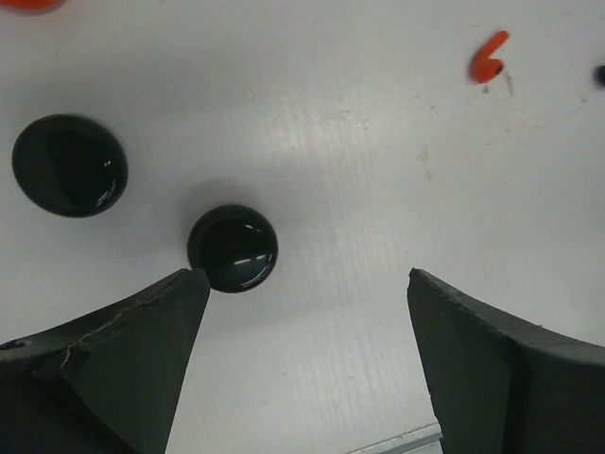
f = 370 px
[INFO] point (546, 207) depth: 25.2 cm
[INFO] point (558, 203) to point (205, 87) depth separation: 6.2 cm
[INFO] depth of point (307, 326): 23.8 cm
